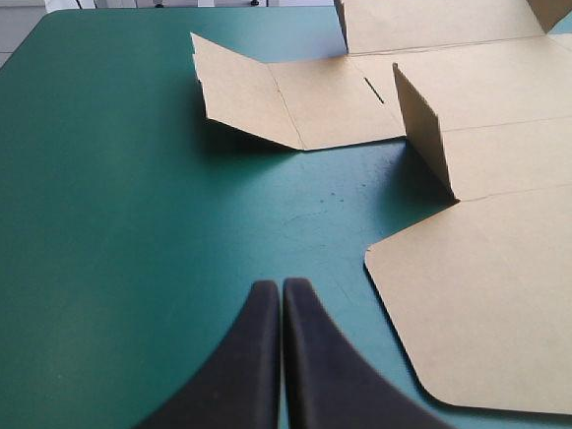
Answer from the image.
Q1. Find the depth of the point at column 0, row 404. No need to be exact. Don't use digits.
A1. twenty-eight centimetres

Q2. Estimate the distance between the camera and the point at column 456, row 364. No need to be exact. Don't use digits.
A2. thirty centimetres

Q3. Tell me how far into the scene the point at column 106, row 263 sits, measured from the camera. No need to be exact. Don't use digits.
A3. thirty-five centimetres

